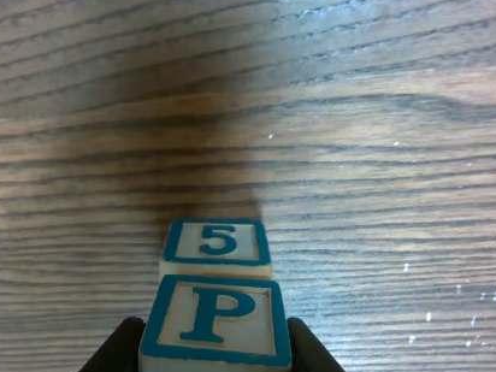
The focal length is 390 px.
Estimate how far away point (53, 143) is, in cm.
12.4
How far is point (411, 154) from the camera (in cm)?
11.9
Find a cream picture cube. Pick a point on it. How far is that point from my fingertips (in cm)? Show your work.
Where the fingertips would meet: pixel (198, 341), depth ≈ 9.5 cm
Cream picture cube: pixel (216, 352), depth ≈ 7.5 cm
Forward = object depth - fingertip depth = 7.5 - 9.5 = -2.0 cm
Right of the fingertips ≈ 0.4 cm
Down from the fingertips ≈ -0.5 cm
Total distance = √(forward² + right² + down²) = √((-2.0)² + 0.4² + (-0.5)²) = 2.1 cm
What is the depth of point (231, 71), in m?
0.113
